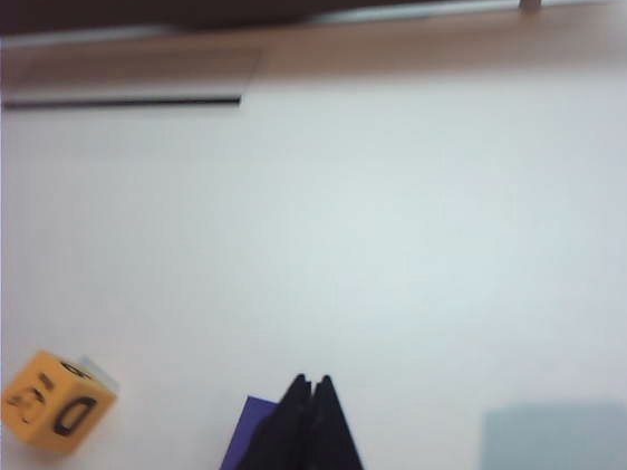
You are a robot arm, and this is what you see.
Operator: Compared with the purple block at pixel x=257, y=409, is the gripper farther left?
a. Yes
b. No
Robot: b.
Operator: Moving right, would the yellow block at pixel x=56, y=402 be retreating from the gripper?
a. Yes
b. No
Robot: b.
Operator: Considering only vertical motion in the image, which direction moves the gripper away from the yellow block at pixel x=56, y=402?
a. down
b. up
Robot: b.
